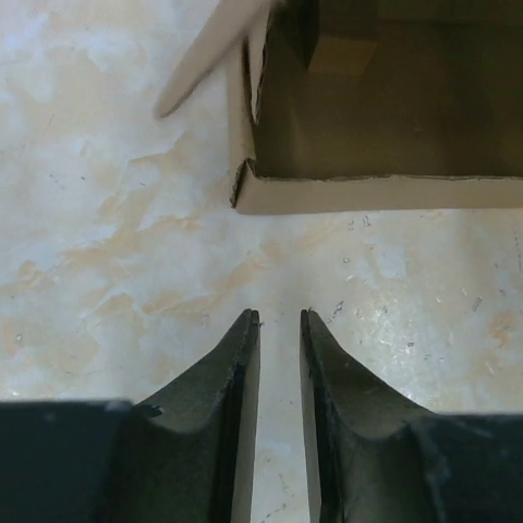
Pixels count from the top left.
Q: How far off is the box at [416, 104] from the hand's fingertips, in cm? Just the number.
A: 12.2
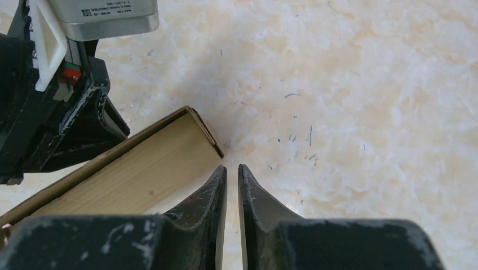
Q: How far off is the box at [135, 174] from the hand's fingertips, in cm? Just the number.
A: 9.6
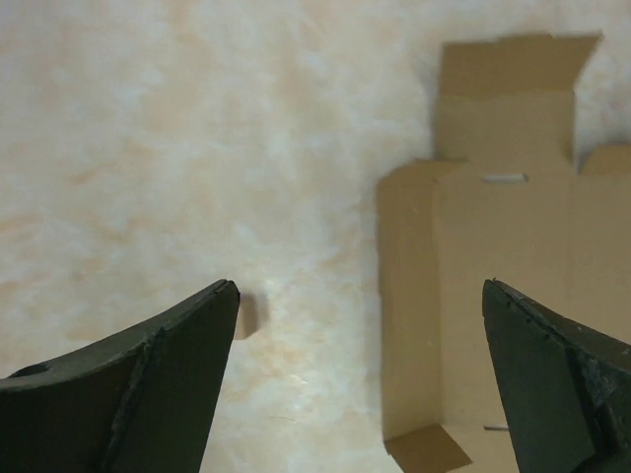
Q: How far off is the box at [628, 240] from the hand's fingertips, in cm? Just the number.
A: 22.3
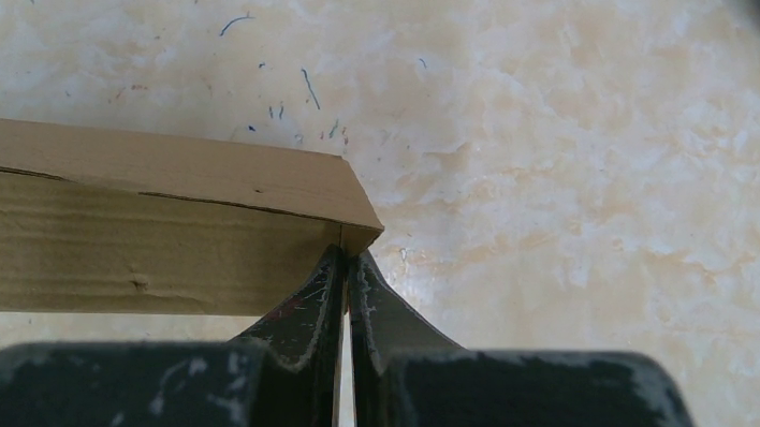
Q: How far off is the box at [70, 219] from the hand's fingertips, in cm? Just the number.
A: 8.2
